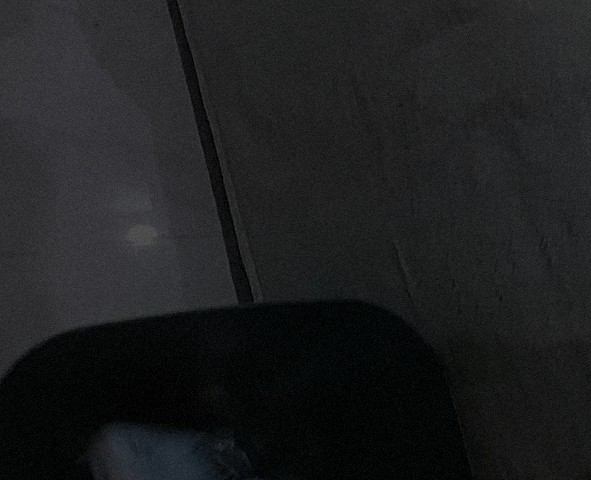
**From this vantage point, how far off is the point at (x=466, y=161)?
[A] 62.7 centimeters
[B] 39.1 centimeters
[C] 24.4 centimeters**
[C] 24.4 centimeters

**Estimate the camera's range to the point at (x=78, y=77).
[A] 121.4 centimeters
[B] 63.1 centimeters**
[B] 63.1 centimeters

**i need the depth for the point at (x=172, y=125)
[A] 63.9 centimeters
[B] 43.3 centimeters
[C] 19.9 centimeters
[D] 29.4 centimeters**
[A] 63.9 centimeters

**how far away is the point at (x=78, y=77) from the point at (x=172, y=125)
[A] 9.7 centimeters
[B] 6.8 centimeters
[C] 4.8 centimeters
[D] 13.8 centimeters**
[D] 13.8 centimeters

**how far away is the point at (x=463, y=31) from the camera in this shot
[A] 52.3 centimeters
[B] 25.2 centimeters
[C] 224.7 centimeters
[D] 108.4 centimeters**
[B] 25.2 centimeters

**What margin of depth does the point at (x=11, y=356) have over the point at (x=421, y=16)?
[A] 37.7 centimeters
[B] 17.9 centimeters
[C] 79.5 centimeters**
[B] 17.9 centimeters

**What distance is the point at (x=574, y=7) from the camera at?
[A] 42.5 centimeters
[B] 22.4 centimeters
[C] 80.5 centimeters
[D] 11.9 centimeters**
[B] 22.4 centimeters

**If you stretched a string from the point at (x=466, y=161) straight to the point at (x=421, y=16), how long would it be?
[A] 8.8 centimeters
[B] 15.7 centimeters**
[A] 8.8 centimeters

